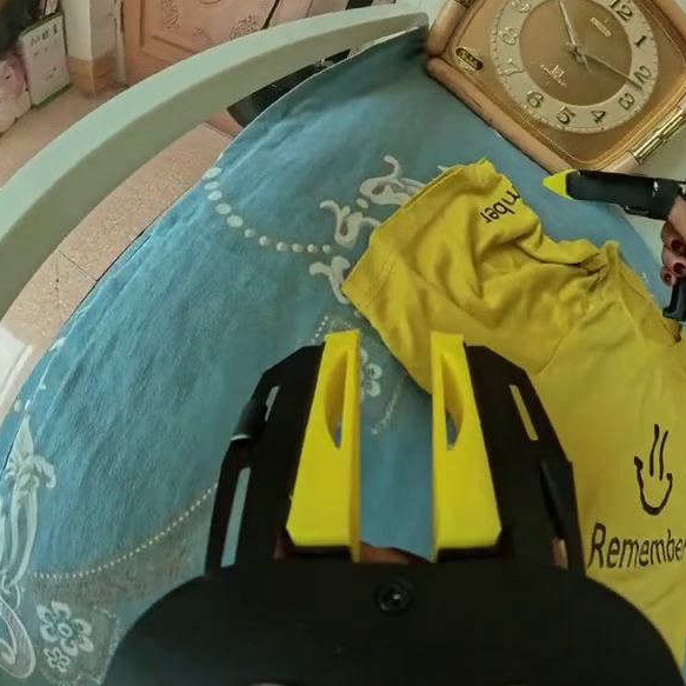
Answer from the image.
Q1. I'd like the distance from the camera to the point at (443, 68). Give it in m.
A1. 0.420

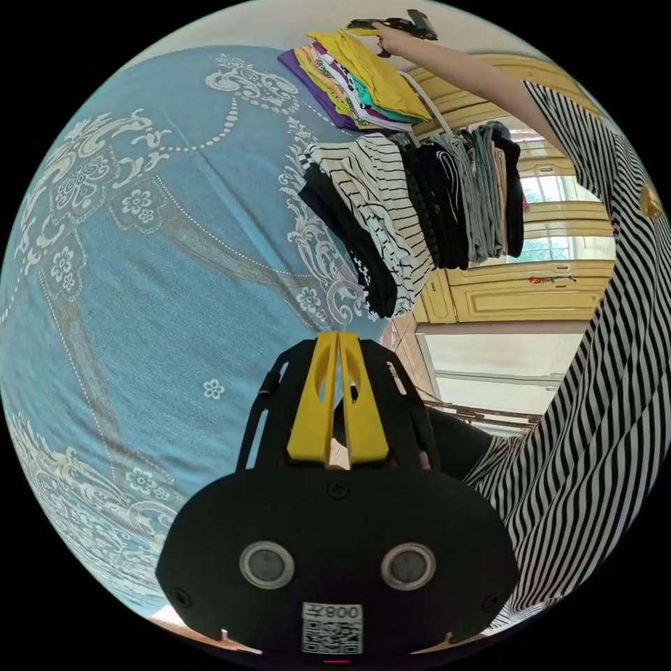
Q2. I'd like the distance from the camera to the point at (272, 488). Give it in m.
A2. 0.047

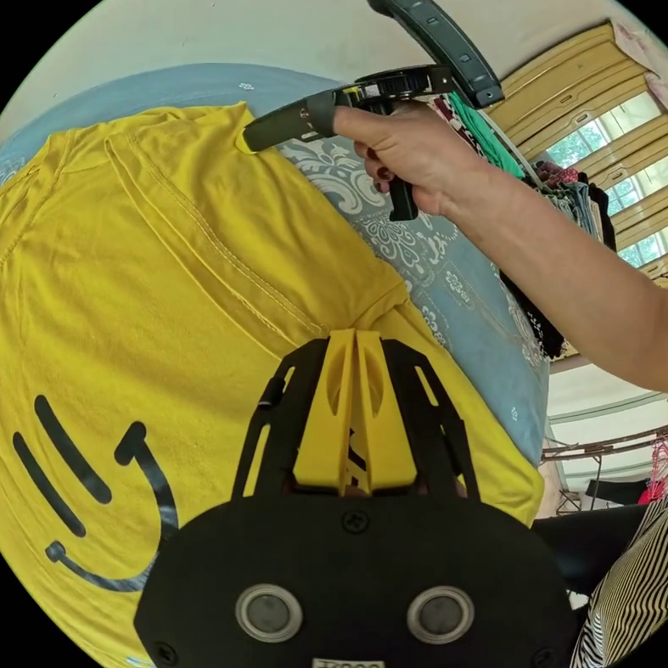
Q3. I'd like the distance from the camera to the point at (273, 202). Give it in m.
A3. 0.197

